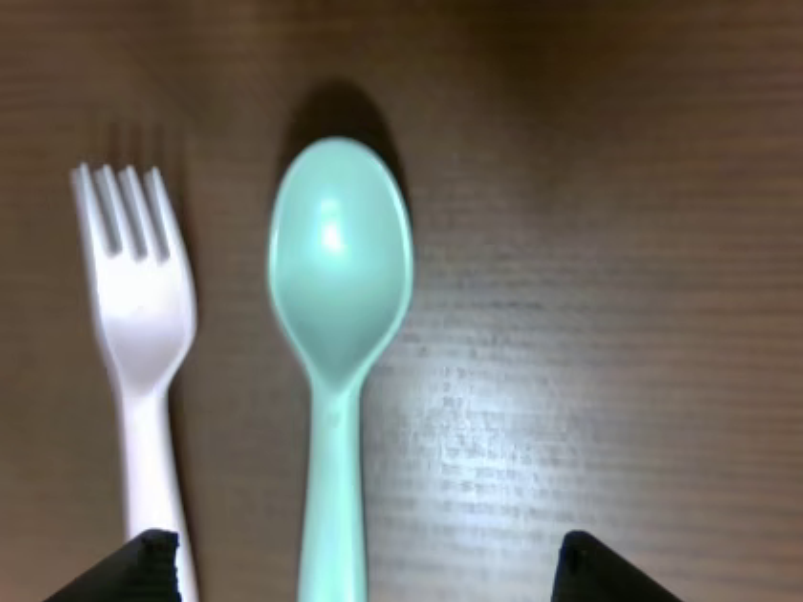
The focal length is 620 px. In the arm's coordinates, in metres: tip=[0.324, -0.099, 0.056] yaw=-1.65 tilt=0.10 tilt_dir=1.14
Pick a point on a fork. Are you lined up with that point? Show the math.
Fork: pixel (142, 283)
Going straight down, the gripper lands at: (377, 370)
Offset right in the picture ~ -0.057 m
Offset up in the picture ~ 0.022 m
Picture right, in the arm's axes = (cos(yaw), sin(yaw)) = (cos(-1.65), sin(-1.65)) = (-0.079, -0.997)
Picture up, in the arm's axes = (-sin(yaw), cos(yaw)) = (0.997, -0.079)
Move = offset right * picture right + offset up * picture up = -0.057 * (-0.079, -0.997) + 0.022 * (0.997, -0.079) = (0.026, 0.055) m
New position = tip + move = (0.324, -0.099) + (0.026, 0.055) = (0.350, -0.044) m
Distance to move = sqrt(0.026**2 + 0.055**2) = 0.061 m
Lined up (within 0.02 m)? 0.061 >= 0.02, so no
